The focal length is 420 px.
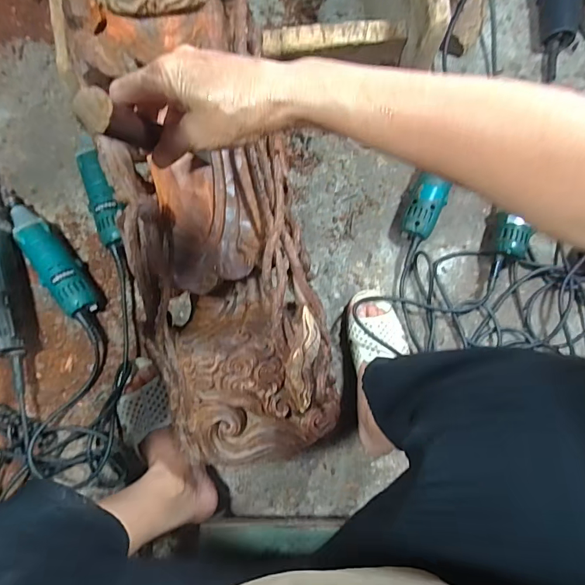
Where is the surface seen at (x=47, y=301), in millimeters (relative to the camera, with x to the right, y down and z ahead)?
(-368, 18, 631)

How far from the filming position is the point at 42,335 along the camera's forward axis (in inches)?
24.80

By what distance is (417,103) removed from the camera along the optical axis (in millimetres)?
233

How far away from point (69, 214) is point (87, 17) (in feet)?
1.016

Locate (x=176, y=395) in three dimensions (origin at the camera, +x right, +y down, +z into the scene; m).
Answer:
(-0.130, 0.119, 0.461)

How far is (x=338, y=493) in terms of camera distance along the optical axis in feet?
2.008

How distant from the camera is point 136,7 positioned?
404 mm

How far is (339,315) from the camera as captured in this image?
654 millimetres

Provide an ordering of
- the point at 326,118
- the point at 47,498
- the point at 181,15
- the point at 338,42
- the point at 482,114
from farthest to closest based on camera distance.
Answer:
the point at 338,42 → the point at 181,15 → the point at 47,498 → the point at 326,118 → the point at 482,114

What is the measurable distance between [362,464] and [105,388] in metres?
0.410

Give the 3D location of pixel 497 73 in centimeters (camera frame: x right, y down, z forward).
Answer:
(34.0, -35.7, 72.5)

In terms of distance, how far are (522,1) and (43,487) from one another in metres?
0.975

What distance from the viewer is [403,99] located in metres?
0.237

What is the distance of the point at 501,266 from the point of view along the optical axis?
64.9 centimetres

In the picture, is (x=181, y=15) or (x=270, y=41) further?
(x=270, y=41)

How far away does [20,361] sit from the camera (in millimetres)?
591

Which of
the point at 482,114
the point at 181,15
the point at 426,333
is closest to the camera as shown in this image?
the point at 482,114

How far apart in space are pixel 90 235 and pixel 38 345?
0.185 m

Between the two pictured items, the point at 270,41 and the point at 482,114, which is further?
the point at 270,41

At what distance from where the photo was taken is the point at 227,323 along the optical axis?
0.464m

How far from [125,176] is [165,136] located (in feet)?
0.422

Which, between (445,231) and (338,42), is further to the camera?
(445,231)

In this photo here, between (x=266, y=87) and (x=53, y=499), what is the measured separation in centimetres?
35.9
